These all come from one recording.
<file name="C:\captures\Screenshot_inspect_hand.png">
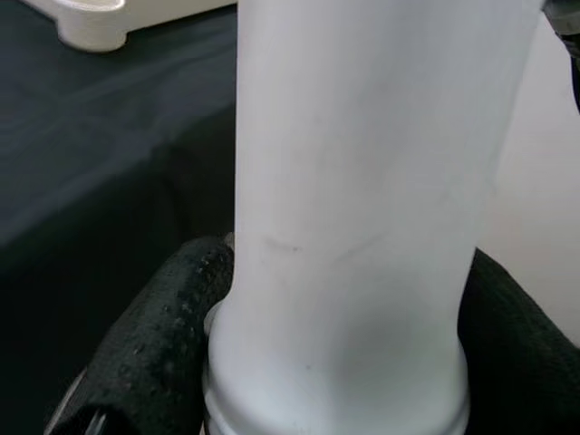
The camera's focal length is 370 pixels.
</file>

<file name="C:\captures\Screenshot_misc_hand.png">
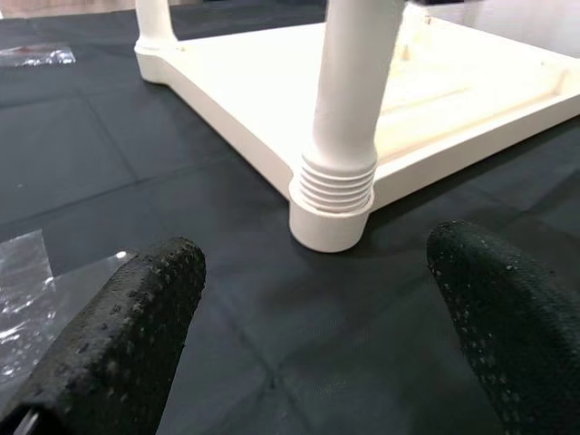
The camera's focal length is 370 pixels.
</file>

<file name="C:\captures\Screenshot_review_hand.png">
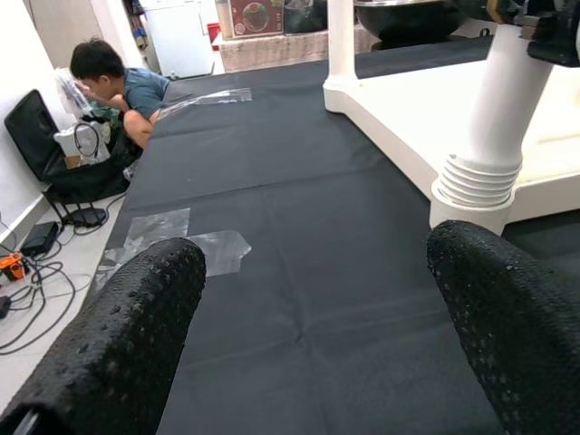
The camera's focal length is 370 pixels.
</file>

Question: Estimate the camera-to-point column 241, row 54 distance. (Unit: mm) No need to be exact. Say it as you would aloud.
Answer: one thousand two hundred thirty-three millimetres

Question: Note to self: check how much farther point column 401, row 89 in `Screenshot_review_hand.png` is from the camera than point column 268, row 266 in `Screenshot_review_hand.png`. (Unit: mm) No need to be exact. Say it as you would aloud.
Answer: two hundred thirty-six millimetres

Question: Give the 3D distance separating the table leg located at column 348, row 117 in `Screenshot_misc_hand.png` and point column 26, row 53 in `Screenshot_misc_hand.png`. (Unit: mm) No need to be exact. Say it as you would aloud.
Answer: four hundred seventy-five millimetres

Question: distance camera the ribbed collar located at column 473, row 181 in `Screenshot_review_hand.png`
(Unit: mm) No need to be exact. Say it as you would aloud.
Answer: two hundred forty-four millimetres

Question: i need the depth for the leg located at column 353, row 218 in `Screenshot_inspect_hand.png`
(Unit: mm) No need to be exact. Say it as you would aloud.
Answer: fifty-four millimetres

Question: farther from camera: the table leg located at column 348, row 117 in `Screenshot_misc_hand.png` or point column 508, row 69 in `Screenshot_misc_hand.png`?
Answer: point column 508, row 69 in `Screenshot_misc_hand.png`

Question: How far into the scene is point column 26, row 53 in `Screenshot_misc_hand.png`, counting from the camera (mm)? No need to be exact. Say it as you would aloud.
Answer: four hundred fifty-three millimetres

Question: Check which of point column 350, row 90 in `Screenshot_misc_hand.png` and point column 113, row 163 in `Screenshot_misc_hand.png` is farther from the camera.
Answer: point column 113, row 163 in `Screenshot_misc_hand.png`

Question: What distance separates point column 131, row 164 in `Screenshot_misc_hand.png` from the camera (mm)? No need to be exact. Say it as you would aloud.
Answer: two hundred eighty-six millimetres

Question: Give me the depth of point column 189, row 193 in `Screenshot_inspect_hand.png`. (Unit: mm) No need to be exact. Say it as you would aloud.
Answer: two hundred ninety-six millimetres

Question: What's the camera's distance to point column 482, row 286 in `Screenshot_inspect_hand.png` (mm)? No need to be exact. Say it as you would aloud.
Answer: sixty-nine millimetres

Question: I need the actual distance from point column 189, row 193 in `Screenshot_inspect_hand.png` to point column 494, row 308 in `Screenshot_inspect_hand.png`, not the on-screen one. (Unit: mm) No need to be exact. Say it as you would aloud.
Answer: two hundred sixty-two millimetres

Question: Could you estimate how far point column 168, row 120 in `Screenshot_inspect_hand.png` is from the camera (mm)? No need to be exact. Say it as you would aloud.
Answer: three hundred forty-two millimetres

